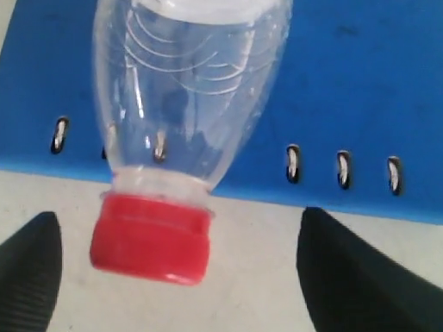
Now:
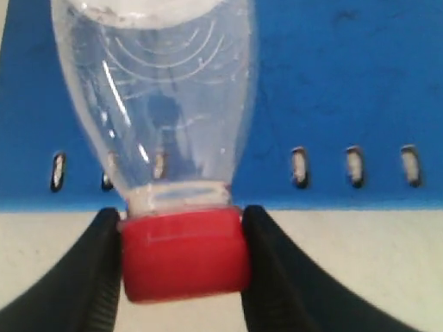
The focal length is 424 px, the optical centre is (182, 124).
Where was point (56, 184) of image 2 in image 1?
[56, 147]
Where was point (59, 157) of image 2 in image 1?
[62, 122]
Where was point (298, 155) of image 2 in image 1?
[292, 151]
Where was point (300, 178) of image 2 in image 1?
[293, 173]
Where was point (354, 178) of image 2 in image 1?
[342, 179]
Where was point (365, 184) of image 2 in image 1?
[350, 186]
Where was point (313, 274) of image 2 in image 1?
on the gripper
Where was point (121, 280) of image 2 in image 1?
on the gripper
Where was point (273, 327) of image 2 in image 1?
on the gripper
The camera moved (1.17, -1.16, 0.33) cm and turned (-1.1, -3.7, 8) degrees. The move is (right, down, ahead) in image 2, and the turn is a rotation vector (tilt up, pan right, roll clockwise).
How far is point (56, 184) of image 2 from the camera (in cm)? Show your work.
Match in image 1: (56, 147)
Lens distortion: small
With the camera's turn undone = (56, 147) rotated by (1.1, 3.7, -8) degrees = (89, 154)
Parallax in x = 89 - 56 = 33 px
Pixels from centre = 89 - 182 = -93 px
Depth = (focal length * move right - pixels from centre * move ahead) / parallax = (424 * 1.17 - (-93) * 0.33) / 33 = (496.08 - (-30.69)) / 33 = 526.77 / 33 = 16.0 cm
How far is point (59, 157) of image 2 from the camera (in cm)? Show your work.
Match in image 1: (62, 122)
Lens distortion: small
With the camera's turn undone = (62, 122) rotated by (1.1, 3.7, -8) degrees = (91, 129)
Parallax in x = 91 - 59 = 32 px
Pixels from centre = 91 - 182 = -91 px
Depth = (focal length * move right - pixels from centre * move ahead) / parallax = (424 * 1.17 - (-91) * 0.33) / 32 = (496.08 - (-30.03)) / 32 = 526.11 / 32 = 16.4 cm
